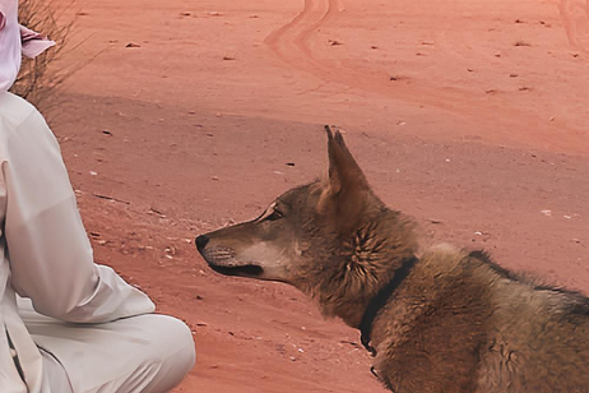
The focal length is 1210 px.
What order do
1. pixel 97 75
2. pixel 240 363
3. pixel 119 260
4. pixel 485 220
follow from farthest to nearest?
1. pixel 97 75
2. pixel 485 220
3. pixel 119 260
4. pixel 240 363

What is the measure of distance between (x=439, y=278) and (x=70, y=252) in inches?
61.5

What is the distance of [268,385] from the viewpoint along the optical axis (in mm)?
6736

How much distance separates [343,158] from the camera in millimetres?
4767

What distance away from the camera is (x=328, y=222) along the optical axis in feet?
16.1

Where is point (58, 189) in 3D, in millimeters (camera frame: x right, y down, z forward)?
(-733, -22, 3730)

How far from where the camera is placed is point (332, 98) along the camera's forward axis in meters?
15.4

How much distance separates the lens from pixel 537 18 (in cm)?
1956

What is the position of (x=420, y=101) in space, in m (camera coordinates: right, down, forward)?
(1.61, -1.22, 15.50)

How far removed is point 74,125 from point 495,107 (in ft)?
18.3

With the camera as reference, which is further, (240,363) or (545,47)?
(545,47)

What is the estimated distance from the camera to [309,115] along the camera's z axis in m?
14.5

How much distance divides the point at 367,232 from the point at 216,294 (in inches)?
142

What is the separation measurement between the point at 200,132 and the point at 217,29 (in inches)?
228

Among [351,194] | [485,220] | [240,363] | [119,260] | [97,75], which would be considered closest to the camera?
[351,194]

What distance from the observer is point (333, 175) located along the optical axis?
15.8ft

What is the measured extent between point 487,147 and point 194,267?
222 inches

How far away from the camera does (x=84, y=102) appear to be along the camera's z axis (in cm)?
1404

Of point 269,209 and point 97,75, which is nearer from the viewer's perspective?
point 269,209

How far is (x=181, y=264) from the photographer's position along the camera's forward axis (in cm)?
883

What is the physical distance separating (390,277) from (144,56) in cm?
1274

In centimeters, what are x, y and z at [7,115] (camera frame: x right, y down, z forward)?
(-88, -25, 366)

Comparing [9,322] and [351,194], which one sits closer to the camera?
[9,322]
